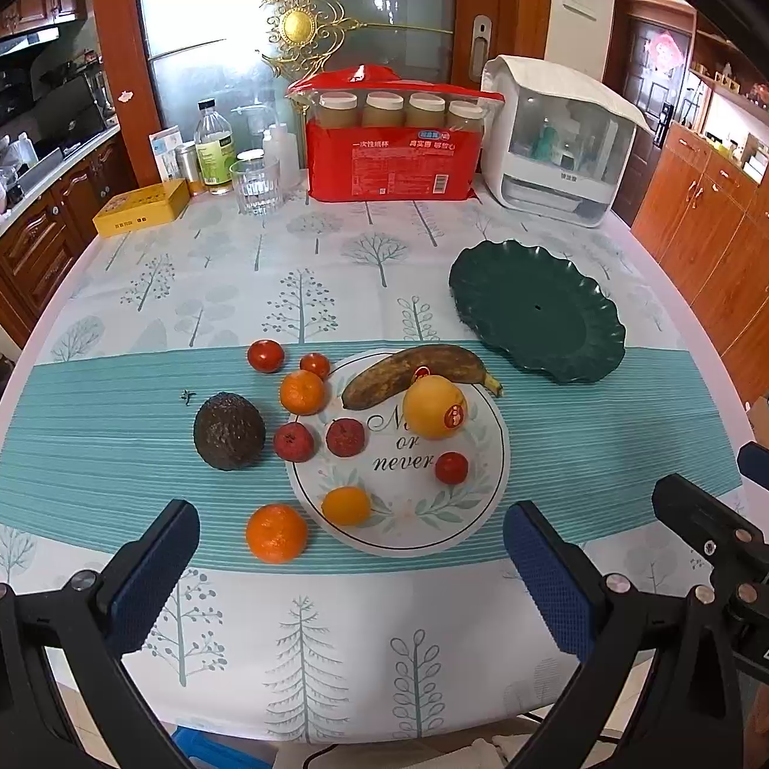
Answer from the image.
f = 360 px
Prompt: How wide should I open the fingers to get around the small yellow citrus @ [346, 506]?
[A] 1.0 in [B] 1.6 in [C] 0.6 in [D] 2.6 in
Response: [B]

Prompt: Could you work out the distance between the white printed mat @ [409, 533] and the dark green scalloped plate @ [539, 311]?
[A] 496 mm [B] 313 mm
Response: [B]

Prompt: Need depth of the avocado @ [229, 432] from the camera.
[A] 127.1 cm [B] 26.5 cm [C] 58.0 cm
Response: [B]

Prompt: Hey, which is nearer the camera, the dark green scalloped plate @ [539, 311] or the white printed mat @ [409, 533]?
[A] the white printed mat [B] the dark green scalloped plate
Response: [A]

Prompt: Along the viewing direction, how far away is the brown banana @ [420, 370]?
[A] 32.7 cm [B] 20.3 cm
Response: [A]

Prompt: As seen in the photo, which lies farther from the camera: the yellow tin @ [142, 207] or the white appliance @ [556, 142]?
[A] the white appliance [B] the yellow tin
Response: [B]

